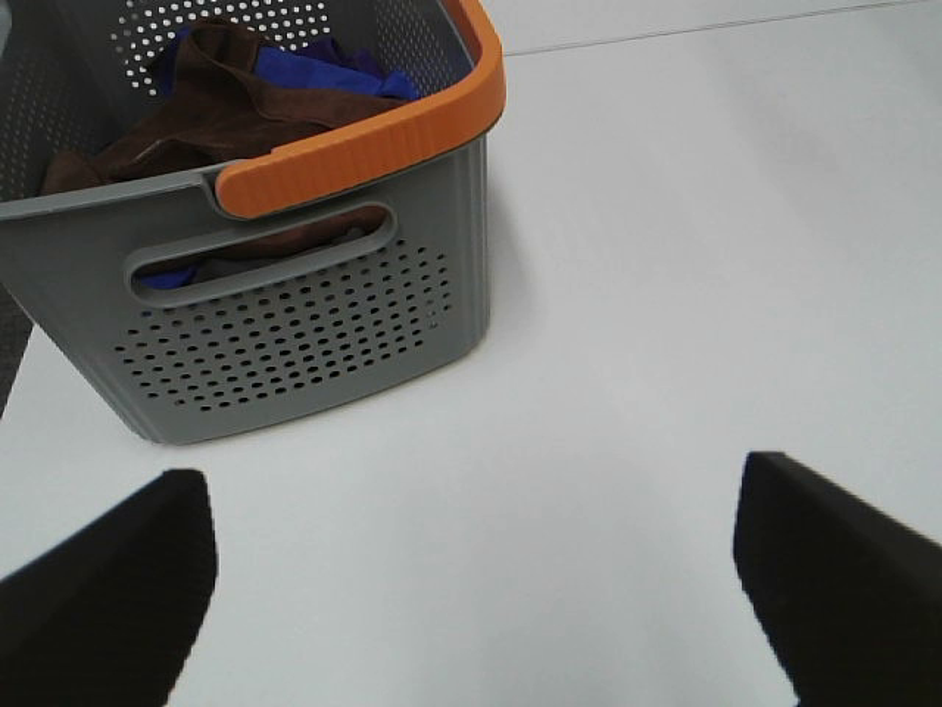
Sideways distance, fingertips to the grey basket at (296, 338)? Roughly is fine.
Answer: 0.09 m to the left
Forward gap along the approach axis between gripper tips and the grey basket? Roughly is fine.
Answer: around 0.25 m
